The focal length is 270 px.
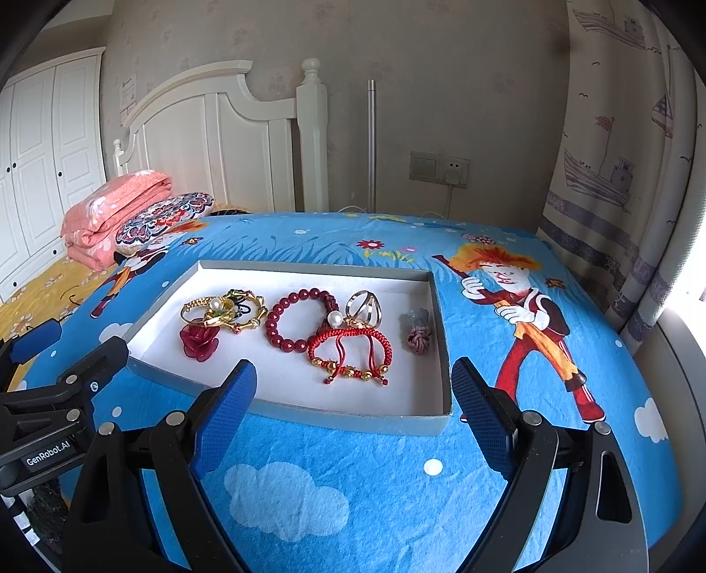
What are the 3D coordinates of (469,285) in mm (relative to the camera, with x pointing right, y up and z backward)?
(143, 7, -319)

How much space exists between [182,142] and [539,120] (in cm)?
133.7

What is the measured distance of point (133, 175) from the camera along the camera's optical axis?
824 millimetres

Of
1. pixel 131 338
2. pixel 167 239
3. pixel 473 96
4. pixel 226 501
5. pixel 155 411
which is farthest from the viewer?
pixel 473 96

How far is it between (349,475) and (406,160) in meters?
0.790

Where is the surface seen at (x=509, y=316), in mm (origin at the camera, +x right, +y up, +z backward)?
(171, -28, -267)

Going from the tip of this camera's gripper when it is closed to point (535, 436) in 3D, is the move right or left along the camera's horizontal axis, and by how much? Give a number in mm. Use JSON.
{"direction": "right", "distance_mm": 50}

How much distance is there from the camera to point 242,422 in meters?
0.173

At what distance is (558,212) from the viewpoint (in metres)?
0.426

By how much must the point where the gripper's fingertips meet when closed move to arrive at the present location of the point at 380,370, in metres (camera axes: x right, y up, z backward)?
(0.019, -0.024, -0.075)

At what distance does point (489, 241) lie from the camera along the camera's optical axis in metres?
0.434

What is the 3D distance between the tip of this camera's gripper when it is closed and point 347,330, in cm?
9.6

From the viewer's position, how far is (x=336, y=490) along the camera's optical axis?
13.6cm

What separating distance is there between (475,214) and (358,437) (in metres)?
0.754

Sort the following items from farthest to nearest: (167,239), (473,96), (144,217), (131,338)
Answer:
(144,217), (473,96), (167,239), (131,338)

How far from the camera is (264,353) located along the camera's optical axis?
9.00 inches

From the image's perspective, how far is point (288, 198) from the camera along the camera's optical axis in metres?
0.880

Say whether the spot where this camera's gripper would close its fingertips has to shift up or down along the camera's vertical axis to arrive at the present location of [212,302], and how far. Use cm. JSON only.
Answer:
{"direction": "up", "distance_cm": 2.5}

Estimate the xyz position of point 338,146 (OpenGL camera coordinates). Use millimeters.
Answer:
(-52, 456, -772)

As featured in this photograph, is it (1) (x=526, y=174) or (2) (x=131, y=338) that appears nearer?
(2) (x=131, y=338)

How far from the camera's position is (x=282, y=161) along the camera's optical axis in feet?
2.662

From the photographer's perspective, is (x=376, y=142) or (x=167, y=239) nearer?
(x=167, y=239)

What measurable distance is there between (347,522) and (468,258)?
36.1 cm

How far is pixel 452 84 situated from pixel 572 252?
0.547 metres

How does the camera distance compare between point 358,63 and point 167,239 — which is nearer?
point 167,239

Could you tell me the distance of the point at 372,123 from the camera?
24.67 inches

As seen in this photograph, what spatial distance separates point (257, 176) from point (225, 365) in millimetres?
840
